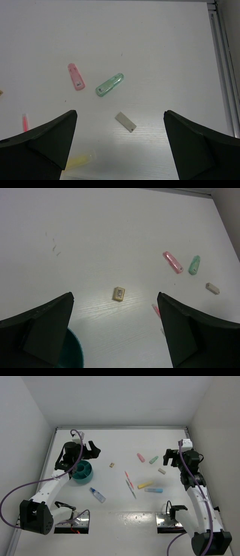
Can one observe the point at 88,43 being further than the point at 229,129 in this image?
Yes

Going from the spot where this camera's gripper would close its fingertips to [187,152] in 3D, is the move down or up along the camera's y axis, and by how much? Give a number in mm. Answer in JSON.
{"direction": "down", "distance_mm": 19}

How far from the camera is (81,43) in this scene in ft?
1.457

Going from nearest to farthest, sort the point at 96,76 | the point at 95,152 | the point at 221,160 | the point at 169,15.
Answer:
the point at 221,160, the point at 95,152, the point at 96,76, the point at 169,15

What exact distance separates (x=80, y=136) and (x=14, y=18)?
0.456m

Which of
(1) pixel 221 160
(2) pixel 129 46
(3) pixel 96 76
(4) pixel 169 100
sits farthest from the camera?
(2) pixel 129 46

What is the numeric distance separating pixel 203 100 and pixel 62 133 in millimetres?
360

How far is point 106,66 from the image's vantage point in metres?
0.415

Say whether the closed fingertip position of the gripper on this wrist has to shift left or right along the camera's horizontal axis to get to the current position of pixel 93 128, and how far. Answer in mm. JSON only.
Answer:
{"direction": "left", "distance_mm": 69}

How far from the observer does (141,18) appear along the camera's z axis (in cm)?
46.6

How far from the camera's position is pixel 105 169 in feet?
1.088

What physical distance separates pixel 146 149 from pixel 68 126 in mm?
259

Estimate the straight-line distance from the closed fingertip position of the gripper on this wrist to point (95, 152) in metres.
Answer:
0.237

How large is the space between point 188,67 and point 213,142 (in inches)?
14.60

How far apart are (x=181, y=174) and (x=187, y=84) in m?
0.318

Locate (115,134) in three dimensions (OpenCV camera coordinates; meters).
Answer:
(-0.016, 0.103, 0.355)

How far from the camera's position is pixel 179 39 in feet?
1.424

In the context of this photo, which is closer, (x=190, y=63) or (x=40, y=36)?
(x=190, y=63)

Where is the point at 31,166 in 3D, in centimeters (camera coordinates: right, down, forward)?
(-4.7, 3.8, 7.5)

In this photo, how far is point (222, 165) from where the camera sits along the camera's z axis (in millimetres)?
65

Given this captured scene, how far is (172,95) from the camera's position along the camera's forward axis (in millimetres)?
380

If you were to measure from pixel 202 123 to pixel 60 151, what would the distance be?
1.131 ft

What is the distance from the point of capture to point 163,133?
35.1 centimetres

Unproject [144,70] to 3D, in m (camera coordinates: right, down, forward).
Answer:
(0.059, -0.059, 0.406)

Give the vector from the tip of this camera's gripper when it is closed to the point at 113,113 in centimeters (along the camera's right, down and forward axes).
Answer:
(-2.1, 3.4, 22.3)

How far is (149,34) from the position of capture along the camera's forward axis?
443mm

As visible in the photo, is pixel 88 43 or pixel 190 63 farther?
pixel 88 43
